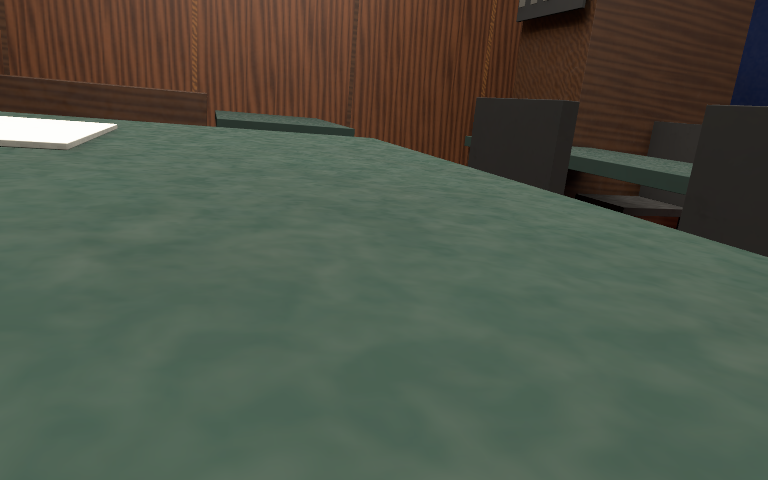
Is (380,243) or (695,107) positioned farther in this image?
(695,107)

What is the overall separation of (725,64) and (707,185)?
2995mm

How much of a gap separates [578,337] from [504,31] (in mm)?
5071

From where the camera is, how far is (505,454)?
189mm

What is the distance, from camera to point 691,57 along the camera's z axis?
3.215 metres

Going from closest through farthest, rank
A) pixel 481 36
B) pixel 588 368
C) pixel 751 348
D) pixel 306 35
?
pixel 588 368 < pixel 751 348 < pixel 306 35 < pixel 481 36

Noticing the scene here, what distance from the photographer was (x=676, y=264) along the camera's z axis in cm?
48.2

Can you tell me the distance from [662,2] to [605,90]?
1.935 ft

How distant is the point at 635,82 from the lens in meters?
3.141

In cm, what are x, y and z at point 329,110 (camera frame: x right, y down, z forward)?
(-47.2, -112.1, 456.8)

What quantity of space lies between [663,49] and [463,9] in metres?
2.039

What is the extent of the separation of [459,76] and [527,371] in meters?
4.889

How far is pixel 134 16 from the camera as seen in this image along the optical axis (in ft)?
12.960

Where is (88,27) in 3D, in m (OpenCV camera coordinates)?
(-2.174, -1.563, 3.881)

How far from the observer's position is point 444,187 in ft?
2.723

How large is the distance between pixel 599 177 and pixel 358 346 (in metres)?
3.296

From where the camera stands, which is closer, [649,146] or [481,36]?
[649,146]

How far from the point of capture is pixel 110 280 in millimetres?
317

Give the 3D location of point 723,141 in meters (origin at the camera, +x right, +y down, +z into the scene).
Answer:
(0.593, -0.172, 0.922)

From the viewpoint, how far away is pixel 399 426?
19.9 centimetres

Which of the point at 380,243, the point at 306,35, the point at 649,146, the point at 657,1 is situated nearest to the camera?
the point at 380,243

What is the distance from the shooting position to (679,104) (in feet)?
10.761

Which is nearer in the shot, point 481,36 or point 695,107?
point 695,107
